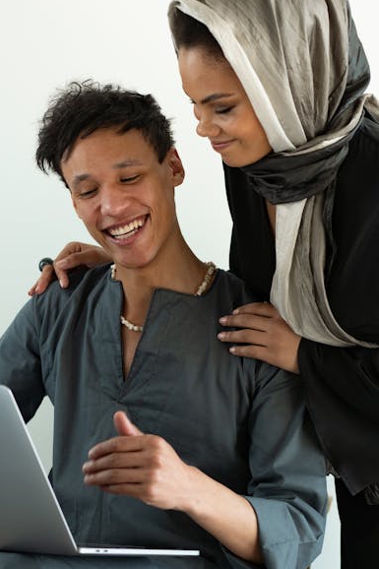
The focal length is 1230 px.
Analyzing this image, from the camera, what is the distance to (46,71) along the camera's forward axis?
8.20 feet

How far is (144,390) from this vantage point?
6.30 feet

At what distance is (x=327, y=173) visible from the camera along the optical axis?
5.76 ft

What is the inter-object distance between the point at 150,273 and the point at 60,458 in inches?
12.9

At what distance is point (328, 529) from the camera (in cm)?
261

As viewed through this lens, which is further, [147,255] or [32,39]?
[32,39]

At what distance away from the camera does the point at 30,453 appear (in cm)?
155

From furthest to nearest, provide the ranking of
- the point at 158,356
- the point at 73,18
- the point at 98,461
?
the point at 73,18 → the point at 158,356 → the point at 98,461

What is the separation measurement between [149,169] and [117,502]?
511 mm

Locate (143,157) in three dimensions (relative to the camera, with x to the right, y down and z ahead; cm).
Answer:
(-7, -20, 192)

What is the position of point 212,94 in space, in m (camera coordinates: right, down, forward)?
(0.03, -0.26, 1.69)

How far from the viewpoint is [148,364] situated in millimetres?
1927

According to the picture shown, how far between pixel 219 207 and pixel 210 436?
760mm

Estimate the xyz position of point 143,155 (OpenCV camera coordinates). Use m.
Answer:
(-0.07, -0.20, 1.92)

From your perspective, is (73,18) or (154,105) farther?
(73,18)

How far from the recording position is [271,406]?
1852 mm

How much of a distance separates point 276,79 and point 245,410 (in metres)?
0.52

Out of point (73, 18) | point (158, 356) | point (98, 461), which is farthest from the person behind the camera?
point (73, 18)

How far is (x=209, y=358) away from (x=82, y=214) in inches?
11.9

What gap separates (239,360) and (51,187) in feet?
2.71

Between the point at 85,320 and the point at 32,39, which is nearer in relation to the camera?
the point at 85,320

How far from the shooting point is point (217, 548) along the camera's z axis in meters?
1.81

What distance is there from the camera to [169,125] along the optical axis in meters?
2.01
